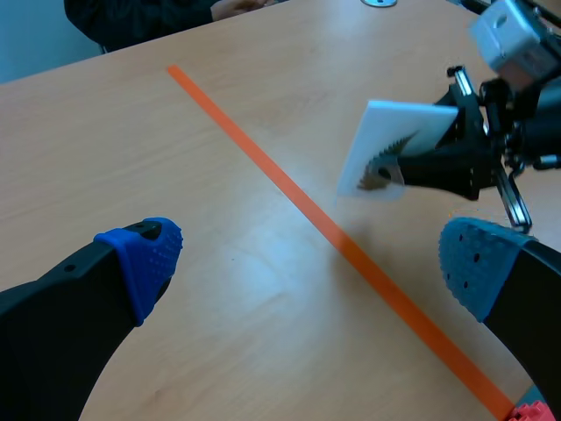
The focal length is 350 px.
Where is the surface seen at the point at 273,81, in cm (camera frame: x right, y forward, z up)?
(-1.4, 50.3, 19.9)

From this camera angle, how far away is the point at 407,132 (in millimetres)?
249

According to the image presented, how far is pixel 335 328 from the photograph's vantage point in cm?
30.1

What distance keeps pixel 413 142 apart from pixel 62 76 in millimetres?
514

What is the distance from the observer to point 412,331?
30.0 centimetres

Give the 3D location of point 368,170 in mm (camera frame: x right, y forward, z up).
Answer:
(69, 279, 38)

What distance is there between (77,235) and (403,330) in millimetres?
330

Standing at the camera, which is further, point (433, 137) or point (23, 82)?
point (23, 82)

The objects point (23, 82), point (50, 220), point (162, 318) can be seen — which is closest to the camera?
point (162, 318)

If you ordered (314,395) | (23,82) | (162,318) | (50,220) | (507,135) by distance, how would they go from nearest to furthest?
(507,135) → (314,395) → (162,318) → (50,220) → (23,82)

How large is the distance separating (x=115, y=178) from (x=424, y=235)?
348 mm

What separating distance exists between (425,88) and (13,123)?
22.32 inches

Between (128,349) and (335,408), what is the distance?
6.93 inches

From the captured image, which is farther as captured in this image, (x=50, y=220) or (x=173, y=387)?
(x=50, y=220)

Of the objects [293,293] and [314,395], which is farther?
[293,293]

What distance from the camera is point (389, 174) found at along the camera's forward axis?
0.878ft

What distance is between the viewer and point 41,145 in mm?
424

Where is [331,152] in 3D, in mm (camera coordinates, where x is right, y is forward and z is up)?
(59, 423, 80)

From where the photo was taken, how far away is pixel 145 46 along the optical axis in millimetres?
552

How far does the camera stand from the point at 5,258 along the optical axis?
0.336m

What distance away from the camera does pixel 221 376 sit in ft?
0.911

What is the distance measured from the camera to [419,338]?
296 mm

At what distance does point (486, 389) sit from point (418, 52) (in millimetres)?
495
